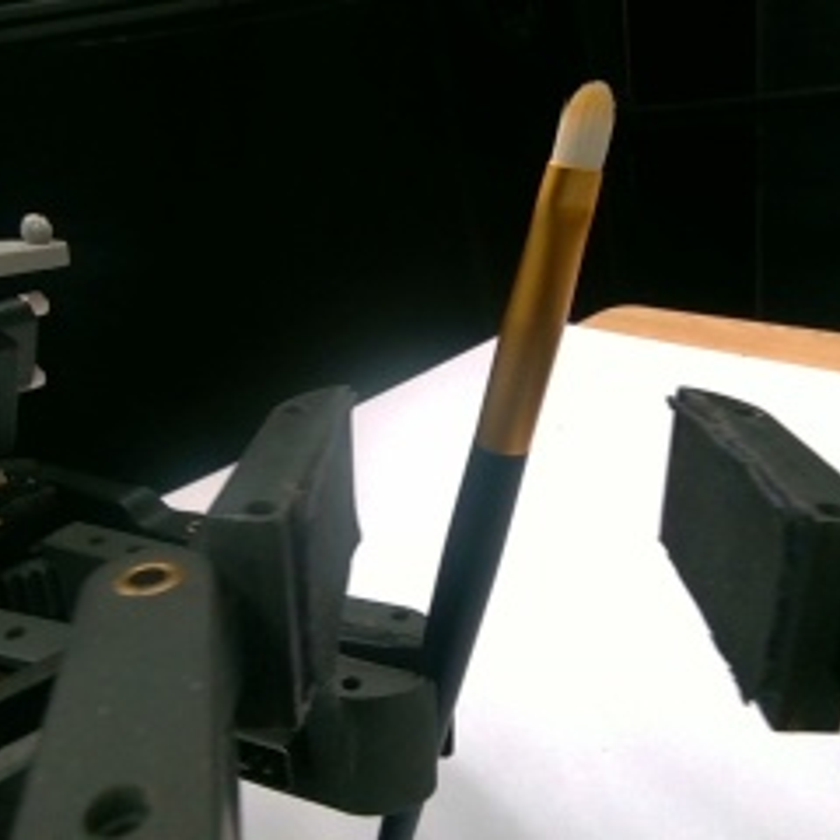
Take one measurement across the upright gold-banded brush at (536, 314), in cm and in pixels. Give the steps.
Real size ≈ 8.5 cm
Edge pixels: (437, 681), (599, 83)
Size in pixels = √((599 − 437)² + (681 − 83)²) = 620 px
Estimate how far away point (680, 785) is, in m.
0.234
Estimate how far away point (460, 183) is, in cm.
143.0
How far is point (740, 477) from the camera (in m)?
0.081
